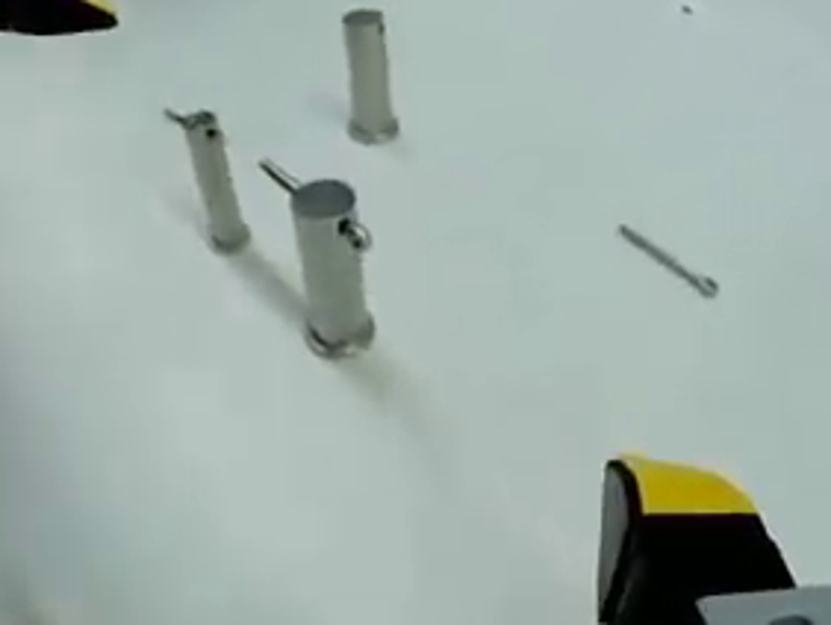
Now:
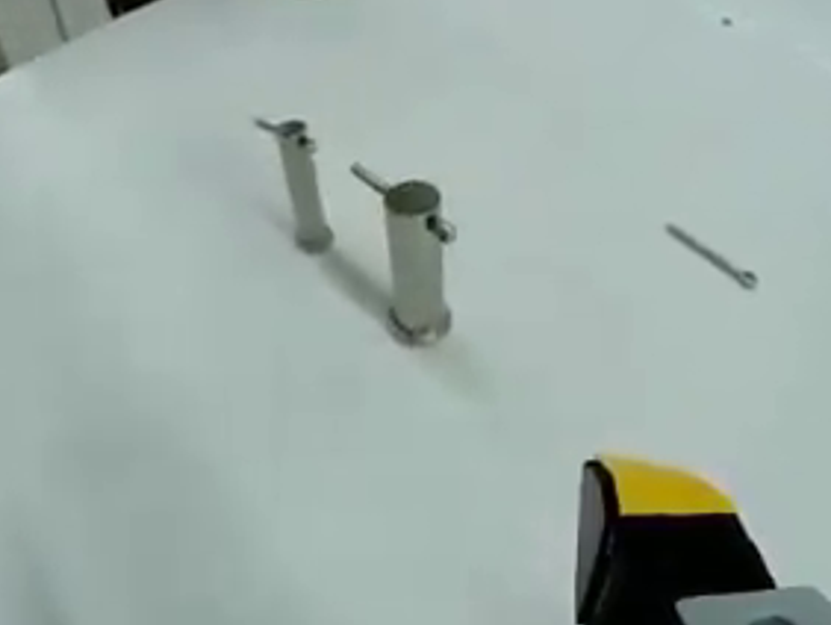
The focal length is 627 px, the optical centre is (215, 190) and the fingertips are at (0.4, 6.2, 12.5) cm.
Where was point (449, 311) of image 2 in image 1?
[371, 321]
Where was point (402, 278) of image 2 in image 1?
[315, 287]
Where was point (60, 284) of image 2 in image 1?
out of view
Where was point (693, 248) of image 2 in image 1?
[648, 251]
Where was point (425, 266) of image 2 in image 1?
[341, 274]
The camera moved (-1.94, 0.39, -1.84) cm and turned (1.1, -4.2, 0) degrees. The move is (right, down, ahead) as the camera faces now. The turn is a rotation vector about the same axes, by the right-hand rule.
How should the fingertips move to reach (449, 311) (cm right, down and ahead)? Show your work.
In image 1: (371, 321)
Lens distortion: too large to triangulate
Estimated depth ≈ 23.3 cm
Right of the camera ≈ 9.3 cm
Down from the camera ≈ 4.8 cm
Offset = (right, down, depth) - fingertips = (9.3, 4.8, 23.3) - (0.4, 6.2, 12.5) = (8.9, -1.4, 10.8) cm
If I closed now, would that point be between the fingertips? no
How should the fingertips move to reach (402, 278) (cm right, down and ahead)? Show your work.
In image 1: (315, 287)
Lens distortion: too large to triangulate
Estimated depth ≈ 21.5 cm
Right of the camera ≈ 6.7 cm
Down from the camera ≈ 3.1 cm
Offset = (right, down, depth) - fingertips = (6.7, 3.1, 21.5) - (0.4, 6.2, 12.5) = (6.3, -3.1, 9.0) cm
If I closed now, would that point be between the fingertips? no
